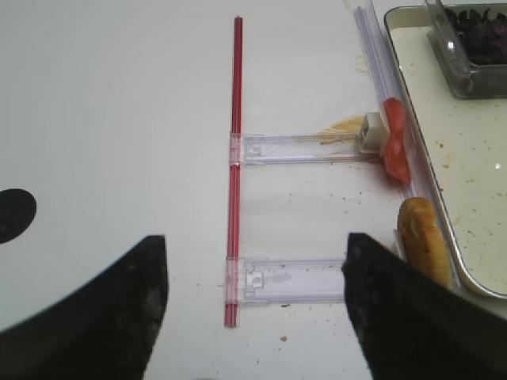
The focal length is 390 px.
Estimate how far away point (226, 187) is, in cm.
37.6
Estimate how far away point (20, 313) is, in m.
0.317
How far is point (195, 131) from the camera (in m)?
0.415
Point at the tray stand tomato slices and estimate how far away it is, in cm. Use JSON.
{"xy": [395, 150], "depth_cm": 34.8}
